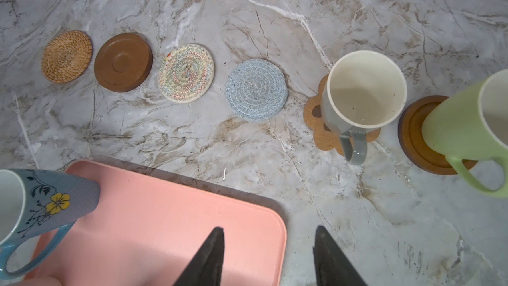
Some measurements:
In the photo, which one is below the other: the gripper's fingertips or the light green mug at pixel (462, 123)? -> the gripper's fingertips
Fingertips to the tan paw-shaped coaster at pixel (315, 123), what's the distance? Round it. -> approximately 9 inches
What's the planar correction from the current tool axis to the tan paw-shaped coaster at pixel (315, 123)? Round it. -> 3 inches right, then 2 inches down
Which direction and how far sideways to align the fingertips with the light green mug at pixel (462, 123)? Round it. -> 8 inches right
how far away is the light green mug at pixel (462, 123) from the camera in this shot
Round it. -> approximately 8 inches
